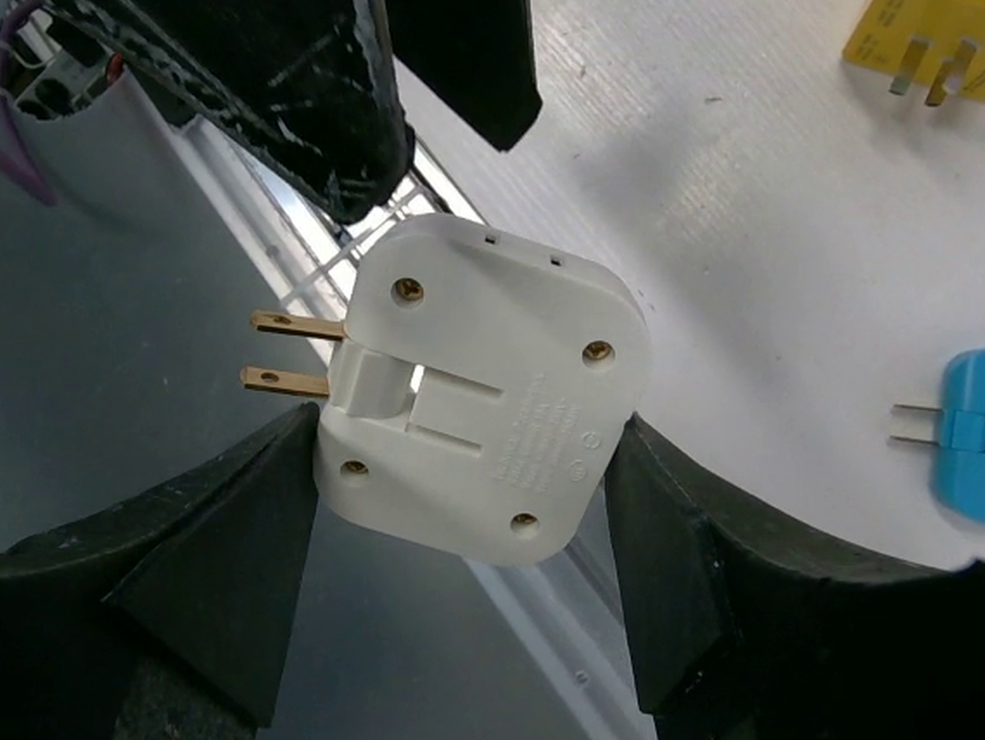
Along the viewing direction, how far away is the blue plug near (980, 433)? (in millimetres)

The range from the camera to the blue plug near (980, 433) is 248 mm.

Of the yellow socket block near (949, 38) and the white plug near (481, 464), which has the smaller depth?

The yellow socket block near (949, 38) and the white plug near (481, 464) differ in depth, and the closer of them is the white plug.

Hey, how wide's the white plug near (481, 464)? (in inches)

Measured across, the white plug near (481, 464) comes to 2.2 in.

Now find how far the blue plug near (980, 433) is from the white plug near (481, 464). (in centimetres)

The vector from the white plug near (481, 464) to the blue plug near (980, 433) has a length of 21.6 cm.

